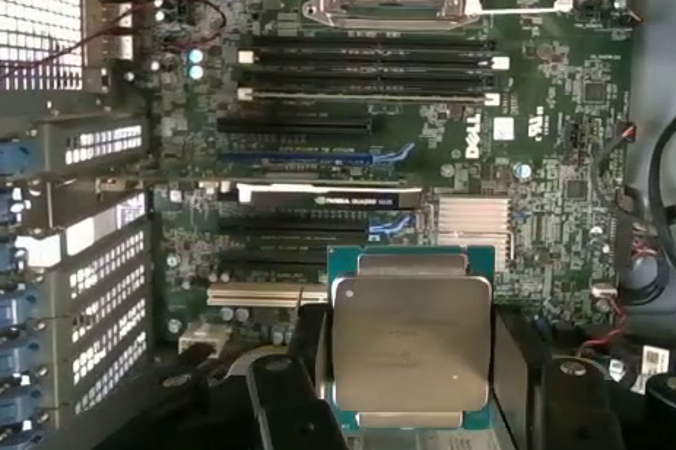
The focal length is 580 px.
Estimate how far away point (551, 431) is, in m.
0.088
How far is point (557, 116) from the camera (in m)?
0.347
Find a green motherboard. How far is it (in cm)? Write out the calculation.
Position in the image: (412, 76)
Edge pixels: (145, 66), (629, 74)
Size in the image = √((629 − 145)² + (74 − 66)²) = 484 px
True size ≈ 28.5 cm
Distance = focal length × true size ÷ size in the image = 580 × 28.5 ÷ 484 = 34.2 cm
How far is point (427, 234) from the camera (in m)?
0.352
